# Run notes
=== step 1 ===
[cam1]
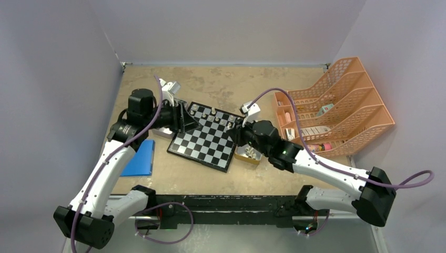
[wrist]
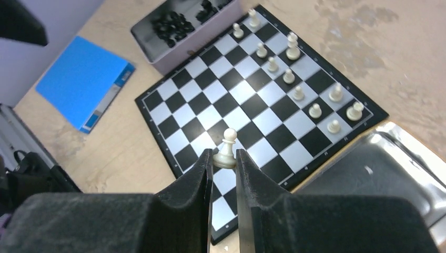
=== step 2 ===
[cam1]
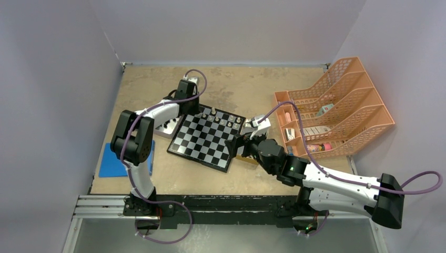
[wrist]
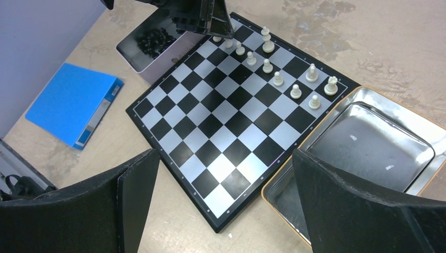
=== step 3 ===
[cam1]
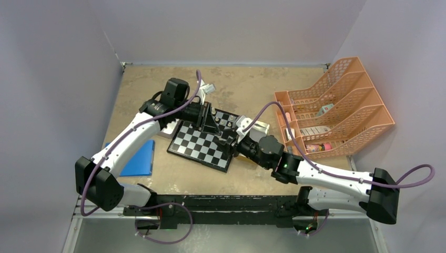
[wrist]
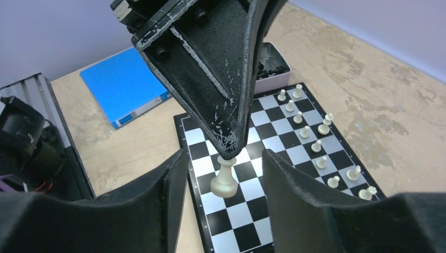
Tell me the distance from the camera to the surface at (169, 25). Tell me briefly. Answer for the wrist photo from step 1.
The surface at (169, 25) sits about 45.3 centimeters away.
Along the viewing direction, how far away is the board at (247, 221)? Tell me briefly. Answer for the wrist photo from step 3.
Depth: 33.2 centimeters.
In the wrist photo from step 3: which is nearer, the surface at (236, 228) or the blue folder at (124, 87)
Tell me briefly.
The surface at (236, 228), by the look of it.
